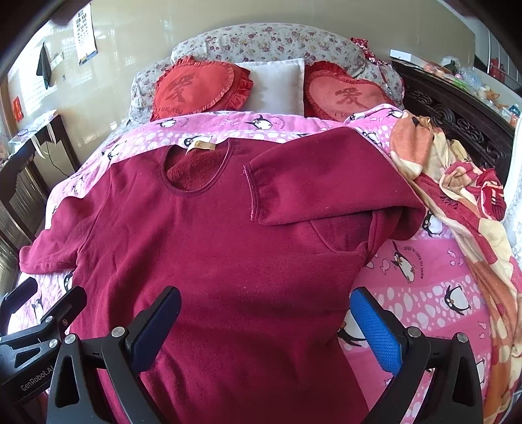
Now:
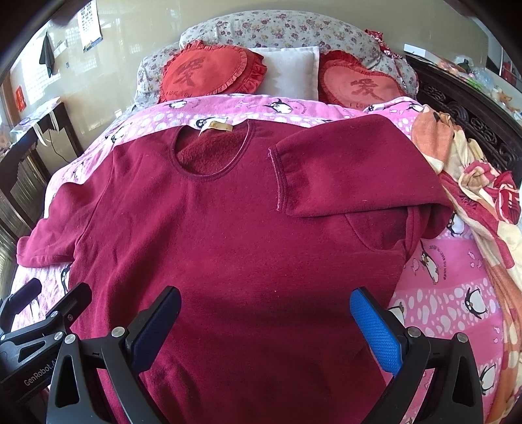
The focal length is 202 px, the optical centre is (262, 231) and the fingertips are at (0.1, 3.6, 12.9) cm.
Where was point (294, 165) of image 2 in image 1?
[265, 179]
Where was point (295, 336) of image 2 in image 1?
[265, 327]
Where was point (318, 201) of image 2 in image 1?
[286, 210]
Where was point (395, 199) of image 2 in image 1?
[356, 205]
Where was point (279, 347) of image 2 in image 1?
[252, 337]
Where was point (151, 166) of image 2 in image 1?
[144, 183]
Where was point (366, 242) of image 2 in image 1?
[329, 245]
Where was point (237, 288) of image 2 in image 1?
[215, 286]
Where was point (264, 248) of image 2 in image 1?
[239, 253]
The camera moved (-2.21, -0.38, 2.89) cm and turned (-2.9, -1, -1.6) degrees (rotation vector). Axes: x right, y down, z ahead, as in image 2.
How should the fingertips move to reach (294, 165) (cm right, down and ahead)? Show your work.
Same point in image 1: (265, 179)
Lens distortion: small
Corrected for the turn = (265, 179) rotated by (2.9, 1, 1.6) degrees = (270, 168)
Shift in x = 270 − 294 = -24 px
Pixels from centre = 270 − 262 = 8 px
Depth = (focal length × move right − pixels from centre × move ahead) / shift = (202 × (-2.21) − 8 × 2.89) / (-24) = (-446.42 − 23.12) / (-24) = -469.54 / (-24) = 19.6 cm
Right of the camera ≈ 3.2 cm
Down from the camera ≈ -6.7 cm
Offset = (right, down, depth) − fingertips = (3.2, -6.7, 19.6) − (0.1, 3.6, 12.9) = (3.1, -10.3, 6.7) cm
Between the fingers? no
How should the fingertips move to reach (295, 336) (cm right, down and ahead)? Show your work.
Same point in image 1: (265, 327)
Lens distortion: too large to triangulate
Estimated depth ≈ 14.0 cm
Right of the camera ≈ 2.5 cm
Down from the camera ≈ 8.1 cm
Offset = (right, down, depth) − fingertips = (2.5, 8.1, 14.0) − (0.1, 3.6, 12.9) = (2.4, 4.5, 1.1) cm
Between the fingers? no
